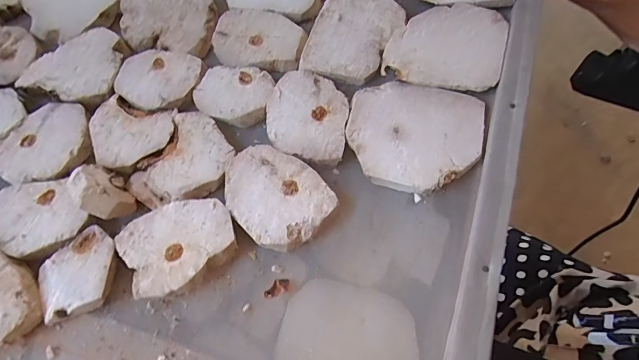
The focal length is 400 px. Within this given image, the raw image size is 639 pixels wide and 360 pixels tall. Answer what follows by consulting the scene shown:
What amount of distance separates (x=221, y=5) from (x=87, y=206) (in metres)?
0.213

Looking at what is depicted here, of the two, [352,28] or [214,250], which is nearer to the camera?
[214,250]

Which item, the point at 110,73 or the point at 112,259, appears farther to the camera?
the point at 110,73

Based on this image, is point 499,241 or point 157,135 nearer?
point 499,241

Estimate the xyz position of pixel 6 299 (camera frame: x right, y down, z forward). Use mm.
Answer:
(-193, 74, 247)

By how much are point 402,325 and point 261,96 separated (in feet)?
0.666

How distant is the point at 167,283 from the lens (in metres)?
0.254

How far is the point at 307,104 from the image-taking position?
0.308 meters

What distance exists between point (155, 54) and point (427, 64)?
0.226 m

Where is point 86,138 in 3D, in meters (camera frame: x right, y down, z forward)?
(-0.180, -0.032, 0.310)

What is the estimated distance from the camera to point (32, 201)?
28.4 centimetres

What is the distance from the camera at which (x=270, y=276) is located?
26.6cm

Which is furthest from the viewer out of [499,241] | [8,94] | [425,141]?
[8,94]

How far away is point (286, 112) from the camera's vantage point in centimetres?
30.6

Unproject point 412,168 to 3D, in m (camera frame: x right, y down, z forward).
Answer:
(0.064, -0.008, 0.276)

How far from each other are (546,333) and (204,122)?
373 mm

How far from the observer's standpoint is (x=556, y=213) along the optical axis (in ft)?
2.298

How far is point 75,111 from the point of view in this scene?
32.1 centimetres

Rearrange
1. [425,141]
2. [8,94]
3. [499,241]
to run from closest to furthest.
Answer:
[499,241], [425,141], [8,94]

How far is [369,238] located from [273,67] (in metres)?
0.163

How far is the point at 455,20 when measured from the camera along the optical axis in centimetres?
32.0

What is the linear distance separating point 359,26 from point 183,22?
155 mm

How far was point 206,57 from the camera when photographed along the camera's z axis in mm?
353
